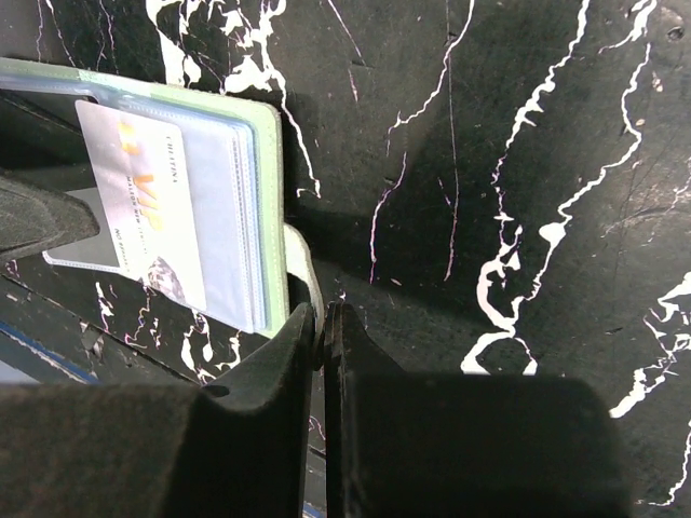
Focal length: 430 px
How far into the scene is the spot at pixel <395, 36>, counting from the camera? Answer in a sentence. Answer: The camera is 11.9 cm from the spot at pixel <395, 36>.
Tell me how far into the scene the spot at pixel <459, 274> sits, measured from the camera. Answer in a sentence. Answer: The depth is 14.9 cm.
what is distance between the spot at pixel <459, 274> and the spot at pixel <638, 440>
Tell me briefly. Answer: Straight line: 9.0 cm.
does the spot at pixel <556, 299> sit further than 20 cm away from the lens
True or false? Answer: false
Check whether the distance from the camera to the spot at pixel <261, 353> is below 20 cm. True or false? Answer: true
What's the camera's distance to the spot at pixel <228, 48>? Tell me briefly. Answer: 14.1 cm.
